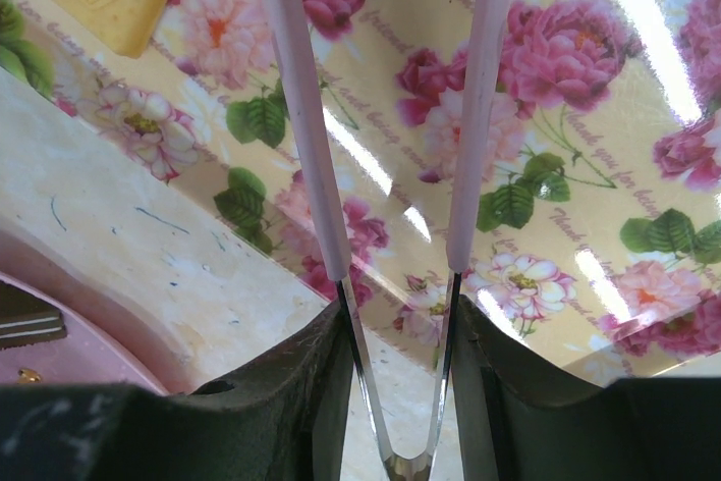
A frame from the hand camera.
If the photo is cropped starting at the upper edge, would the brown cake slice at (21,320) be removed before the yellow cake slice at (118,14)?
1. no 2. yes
1. no
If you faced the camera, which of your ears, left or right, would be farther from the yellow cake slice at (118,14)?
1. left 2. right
1. left
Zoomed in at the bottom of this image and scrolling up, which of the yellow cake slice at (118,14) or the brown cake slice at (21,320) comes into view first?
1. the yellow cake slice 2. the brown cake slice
2. the brown cake slice
